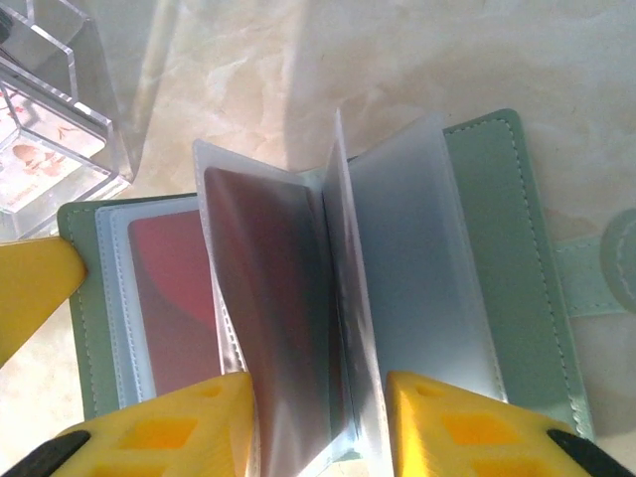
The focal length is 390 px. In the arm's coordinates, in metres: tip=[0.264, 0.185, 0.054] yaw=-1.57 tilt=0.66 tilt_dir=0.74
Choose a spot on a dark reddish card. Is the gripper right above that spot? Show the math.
Dark reddish card: at (268, 298)
Going straight down, the gripper lands at: (357, 364)
Error right in the image ~ -0.016 m
Error up in the image ~ 0.021 m
Image right, in the arm's axes = (cos(yaw), sin(yaw)) = (cos(-1.57), sin(-1.57)) = (0.001, -1.000)
Image up, in the arm's axes = (-sin(yaw), cos(yaw)) = (1.000, 0.001)
Move = error right * image right + error up * image up = -0.016 * (0.001, -1.000) + 0.021 * (1.000, 0.001) = (0.021, 0.016) m
Target = tip + move = (0.264, 0.185) + (0.021, 0.016) = (0.285, 0.201) m
Distance to move = sqrt(0.021**2 + 0.016**2) = 0.026 m
Lined up (within 0.02 m)? 0.026 >= 0.02, so no
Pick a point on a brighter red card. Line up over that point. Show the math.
Brighter red card: at (169, 289)
Going straight down, the gripper lands at: (357, 364)
Error right in the image ~ -0.058 m
Error up in the image ~ 0.021 m
Image right, in the arm's axes = (cos(yaw), sin(yaw)) = (cos(-1.57), sin(-1.57)) = (0.001, -1.000)
Image up, in the arm's axes = (-sin(yaw), cos(yaw)) = (1.000, 0.001)
Move = error right * image right + error up * image up = -0.058 * (0.001, -1.000) + 0.021 * (1.000, 0.001) = (0.021, 0.058) m
Target = tip + move = (0.264, 0.185) + (0.021, 0.058) = (0.285, 0.243) m
Distance to move = sqrt(0.021**2 + 0.058**2) = 0.062 m
Already lined up (within 0.02 m)? 0.062 >= 0.02, so no
